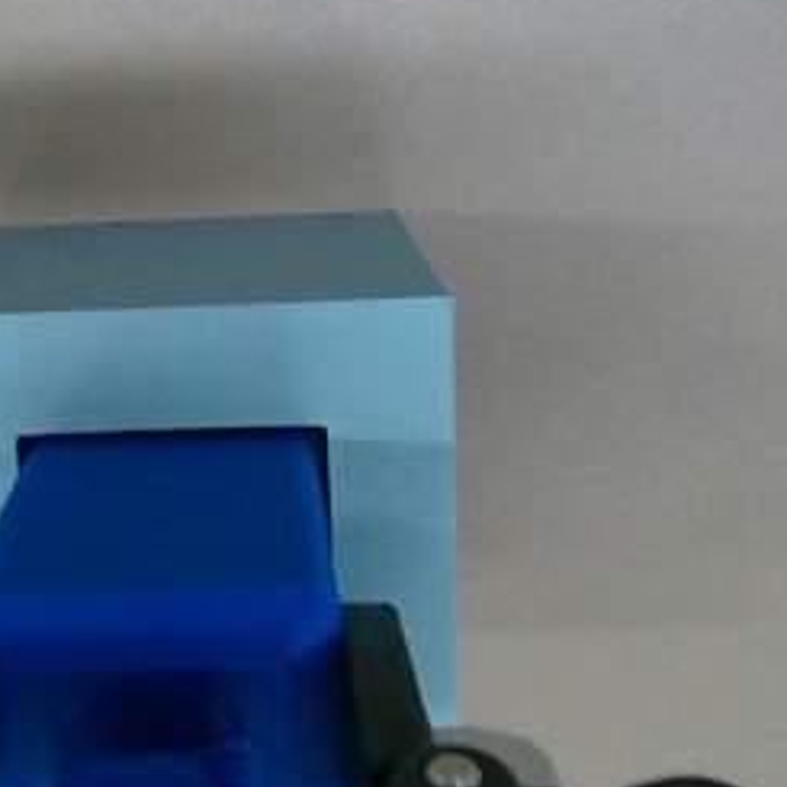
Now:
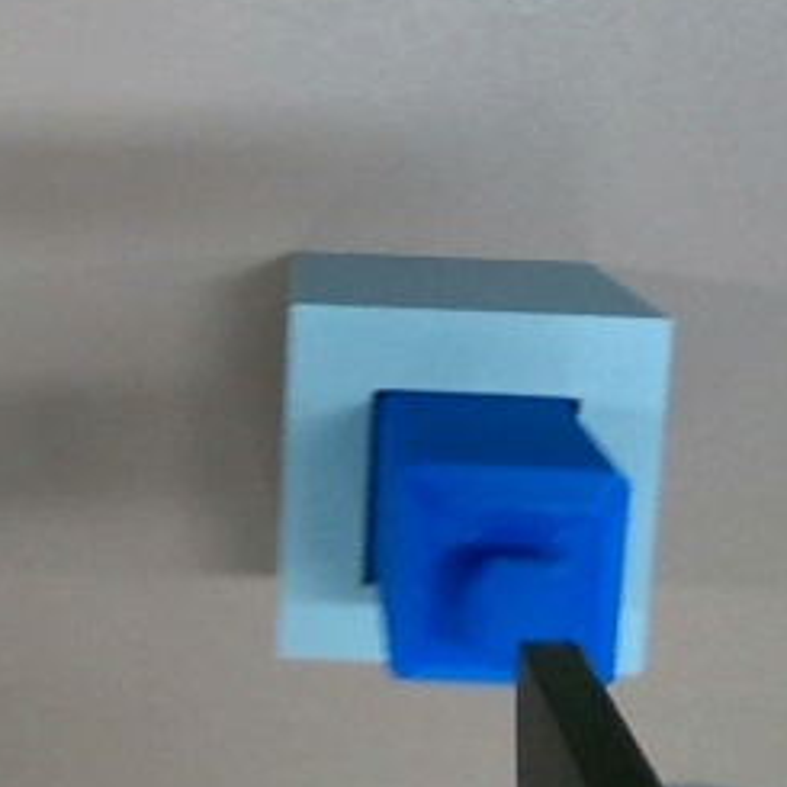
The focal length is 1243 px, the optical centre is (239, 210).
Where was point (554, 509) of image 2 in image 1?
[208, 657]
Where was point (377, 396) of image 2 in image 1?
[21, 447]
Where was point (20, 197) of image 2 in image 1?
out of view
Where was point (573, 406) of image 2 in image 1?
[315, 438]
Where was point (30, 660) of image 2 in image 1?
out of view
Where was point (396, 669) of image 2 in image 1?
out of view
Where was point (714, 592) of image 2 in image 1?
[605, 636]
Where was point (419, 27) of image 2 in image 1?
out of view
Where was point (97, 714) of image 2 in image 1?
out of view
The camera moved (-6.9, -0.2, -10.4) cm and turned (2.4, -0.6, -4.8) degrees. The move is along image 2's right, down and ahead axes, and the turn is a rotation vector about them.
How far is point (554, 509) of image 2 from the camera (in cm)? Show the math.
Same point in image 1: (208, 657)
Lens distortion: small
Without the rotation = (208, 657) rotated by (-2.4, 0.6, 4.8) degrees = (181, 713)
Shift in x = 181 - 554 = -373 px
Pixels from centre = 181 - 239 = -58 px
Depth = (focal length * move right - pixels from centre * move ahead) / shift = (1243 * (-6.9) - (-58) * (-10.4)) / (-373) = (-8576.7 - 603.2) / (-373) = -9179.9 / (-373) = 24.6 cm
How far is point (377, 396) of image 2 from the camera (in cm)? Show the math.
Same point in image 1: (21, 447)
Lens distortion: small
Without the rotation = (21, 447) rotated by (-2.4, 0.6, 4.8) degrees = (11, 482)
Shift in x = 11 - 377 = -366 px
Pixels from centre = 11 - 239 = -228 px
Depth = (focal length * move right - pixels from centre * move ahead) / shift = (1243 * (-6.9) - (-228) * (-10.4)) / (-366) = (-8576.7 - 2371.2) / (-366) = -10947.9 / (-366) = 29.9 cm
